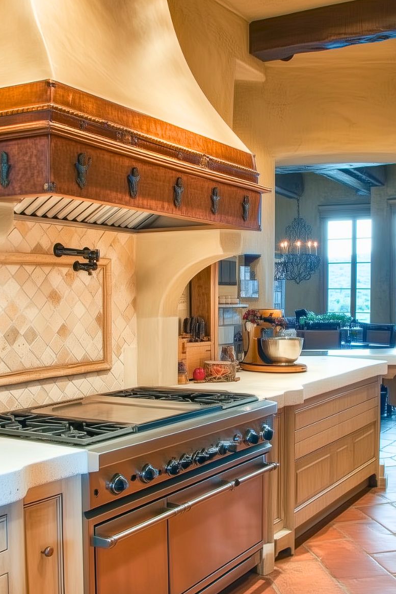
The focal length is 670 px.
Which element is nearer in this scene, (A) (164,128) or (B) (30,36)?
(B) (30,36)

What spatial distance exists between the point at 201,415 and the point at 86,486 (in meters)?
0.74

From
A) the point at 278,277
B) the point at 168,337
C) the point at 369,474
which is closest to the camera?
the point at 168,337

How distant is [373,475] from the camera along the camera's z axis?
15.9ft

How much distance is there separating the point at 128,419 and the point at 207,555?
0.70m

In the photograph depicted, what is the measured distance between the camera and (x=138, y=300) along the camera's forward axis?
3642 millimetres

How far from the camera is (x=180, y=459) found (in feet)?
8.61

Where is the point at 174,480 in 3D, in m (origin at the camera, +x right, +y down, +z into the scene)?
(-0.09, 0.72, 2.62)

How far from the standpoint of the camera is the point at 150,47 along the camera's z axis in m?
2.90

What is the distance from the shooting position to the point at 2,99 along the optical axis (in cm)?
212

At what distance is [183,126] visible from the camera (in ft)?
9.08

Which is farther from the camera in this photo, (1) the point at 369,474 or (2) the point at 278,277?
(2) the point at 278,277

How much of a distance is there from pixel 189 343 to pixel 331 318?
613 cm

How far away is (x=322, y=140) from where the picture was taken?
17.9ft

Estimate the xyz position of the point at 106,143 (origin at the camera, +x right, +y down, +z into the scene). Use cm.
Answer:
(-31, -52, 228)

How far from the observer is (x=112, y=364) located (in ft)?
11.4

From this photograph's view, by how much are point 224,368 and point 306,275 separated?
8961 millimetres

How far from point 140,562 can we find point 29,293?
4.01ft

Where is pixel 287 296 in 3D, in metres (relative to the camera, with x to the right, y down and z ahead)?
(1.84, -0.01, 13.63)

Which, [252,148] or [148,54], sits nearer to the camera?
[148,54]

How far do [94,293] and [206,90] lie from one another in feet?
5.68

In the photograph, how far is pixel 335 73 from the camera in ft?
18.0

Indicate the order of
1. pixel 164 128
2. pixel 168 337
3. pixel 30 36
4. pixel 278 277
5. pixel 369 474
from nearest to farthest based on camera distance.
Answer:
pixel 30 36
pixel 164 128
pixel 168 337
pixel 369 474
pixel 278 277
